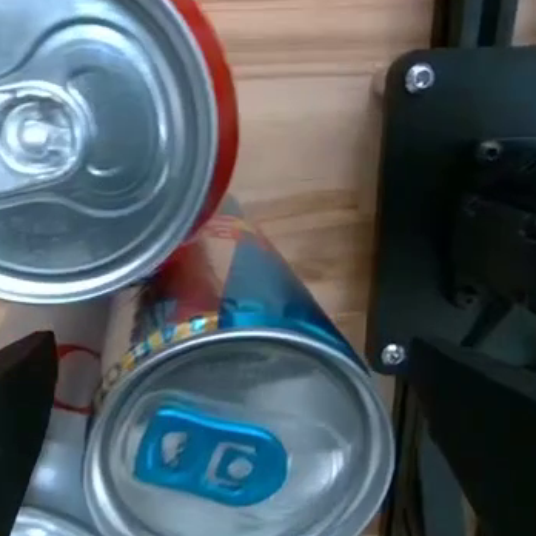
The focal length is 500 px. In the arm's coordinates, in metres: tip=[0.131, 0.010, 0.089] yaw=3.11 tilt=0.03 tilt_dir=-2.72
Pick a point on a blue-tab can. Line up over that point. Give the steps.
Blue-tab can: pixel (228, 438)
Going straight down, the gripper lands at: (247, 351)
Offset right in the picture ~ -0.007 m
Offset up in the picture ~ 0.000 m
Picture right, in the arm's axes = (cos(yaw), sin(yaw)) = (cos(3.11), sin(3.11)) = (-1.000, 0.032)
Picture up, in the arm's axes = (-sin(yaw), cos(yaw)) = (-0.032, -1.000)
Move = offset right * picture right + offset up * picture up = -0.007 * (-1.000, 0.032) + 0.000 * (-0.032, -1.000) = (0.007, 0.000) m
Target = tip + move = (0.131, 0.010) + (0.007, 0.000) = (0.138, 0.010) m
Length of the move = sqrt(0.007**2 + 0.000**2) = 0.007 m
Lined up before moving (within 0.02 m)? 0.007 < 0.02, so yes
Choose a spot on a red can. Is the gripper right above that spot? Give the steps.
Red can: pixel (43, 136)
Going straight down, the gripper lands at: (247, 351)
Offset right in the picture ~ -0.035 m
Offset up in the picture ~ 0.047 m
Picture right, in the arm's axes = (cos(yaw), sin(yaw)) = (cos(3.11), sin(3.11)) = (-1.000, 0.032)
Picture up, in the arm's axes = (-sin(yaw), cos(yaw)) = (-0.032, -1.000)
Move = offset right * picture right + offset up * picture up = -0.035 * (-1.000, 0.032) + 0.047 * (-0.032, -1.000) = (0.033, -0.048) m
Target = tip + move = (0.131, 0.010) + (0.033, -0.048) = (0.164, -0.038) m
Length of the move = sqrt(0.033**2 + (-0.048)**2) = 0.058 m
Lined up (within 0.02 m)? 0.058 >= 0.02, so no
